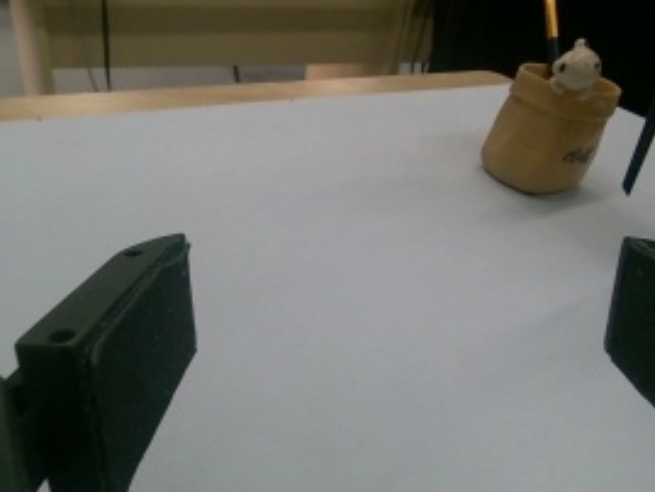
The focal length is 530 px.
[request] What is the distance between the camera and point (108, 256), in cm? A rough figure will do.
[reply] 25 cm.
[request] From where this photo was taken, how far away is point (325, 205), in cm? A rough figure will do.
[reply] 32 cm.
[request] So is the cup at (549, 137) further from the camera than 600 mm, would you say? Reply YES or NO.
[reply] NO.
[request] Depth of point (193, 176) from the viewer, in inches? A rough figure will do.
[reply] 13 in.
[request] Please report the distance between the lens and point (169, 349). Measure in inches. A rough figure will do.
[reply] 4 in.
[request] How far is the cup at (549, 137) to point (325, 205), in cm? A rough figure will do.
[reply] 16 cm.
